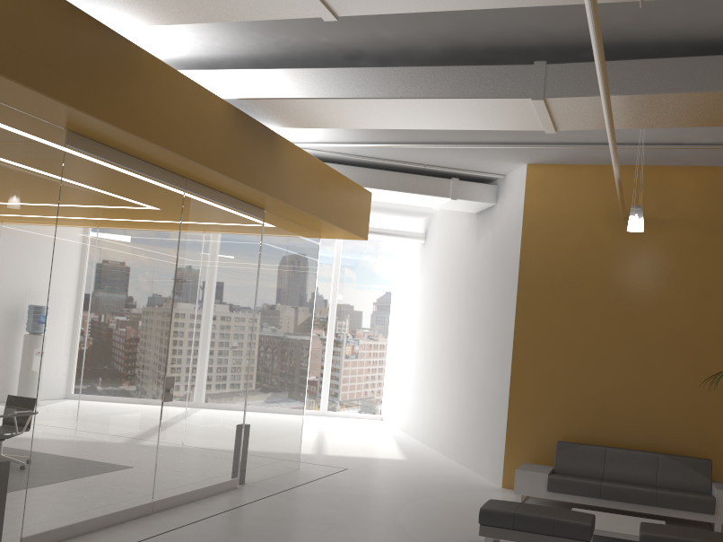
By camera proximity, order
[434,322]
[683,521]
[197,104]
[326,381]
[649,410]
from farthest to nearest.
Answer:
[326,381]
[434,322]
[649,410]
[683,521]
[197,104]

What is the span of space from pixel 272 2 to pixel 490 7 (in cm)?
150

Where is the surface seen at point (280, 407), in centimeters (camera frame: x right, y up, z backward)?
(-104, -176, -1023)

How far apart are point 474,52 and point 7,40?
3.89m

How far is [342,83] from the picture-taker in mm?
7385

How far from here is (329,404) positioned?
60.7 ft

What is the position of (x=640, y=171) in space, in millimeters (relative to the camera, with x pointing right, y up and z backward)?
(3734, 1328, -10612)

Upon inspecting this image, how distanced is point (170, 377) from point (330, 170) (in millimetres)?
3546

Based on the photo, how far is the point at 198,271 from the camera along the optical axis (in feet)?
27.1

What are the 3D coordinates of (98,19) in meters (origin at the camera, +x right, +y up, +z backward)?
(-2.01, 1.92, -6.20)

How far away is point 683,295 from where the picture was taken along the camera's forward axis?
33.6ft

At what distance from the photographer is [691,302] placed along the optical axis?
10202 mm

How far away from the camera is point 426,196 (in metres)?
12.2

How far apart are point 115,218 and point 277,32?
7.15ft

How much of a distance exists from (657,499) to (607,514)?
30.9 inches

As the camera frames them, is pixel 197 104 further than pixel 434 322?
No

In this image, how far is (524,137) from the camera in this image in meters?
9.82

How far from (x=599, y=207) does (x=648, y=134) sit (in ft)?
5.68

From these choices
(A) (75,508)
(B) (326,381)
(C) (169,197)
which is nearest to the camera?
(A) (75,508)

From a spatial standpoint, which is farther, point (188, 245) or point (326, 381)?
point (326, 381)

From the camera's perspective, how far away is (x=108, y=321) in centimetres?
693

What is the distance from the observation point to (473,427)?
1220 cm
